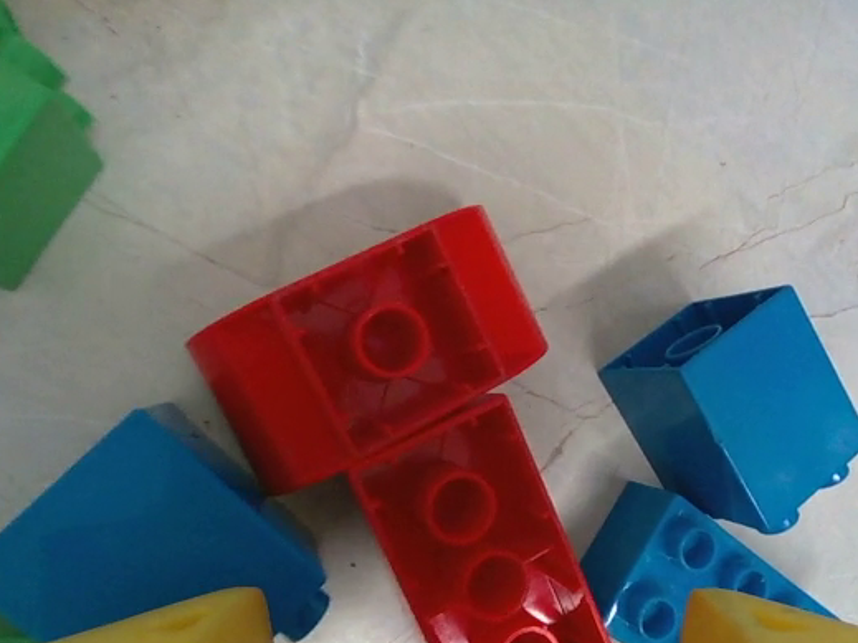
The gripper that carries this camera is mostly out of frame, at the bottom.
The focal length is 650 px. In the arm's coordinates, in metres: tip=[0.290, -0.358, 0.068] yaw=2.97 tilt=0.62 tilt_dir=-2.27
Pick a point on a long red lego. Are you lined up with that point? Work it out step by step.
Long red lego: pixel (467, 559)
Going straight down, the gripper lands at: (429, 584)
Offset right in the picture ≈ 0.007 m
Offset up in the picture ≈ 0.004 m
Picture right, in the arm's axes = (cos(yaw), sin(yaw)) = (cos(2.97), sin(2.97)) = (-0.985, 0.171)
Picture up, in the arm's axes = (-sin(yaw), cos(yaw)) = (-0.171, -0.985)
Move = offset right * picture right + offset up * picture up = 0.007 * (-0.985, 0.171) + 0.004 * (-0.171, -0.985) = (-0.008, -0.003) m
Goal = tip + move = (0.290, -0.358) + (-0.008, -0.003) = (0.282, -0.361) m
Length of the move = sqrt((-0.008)^2 + (-0.003)^2) = 0.009 m
Lined up (within 0.02 m)? 0.009 < 0.02, so yes
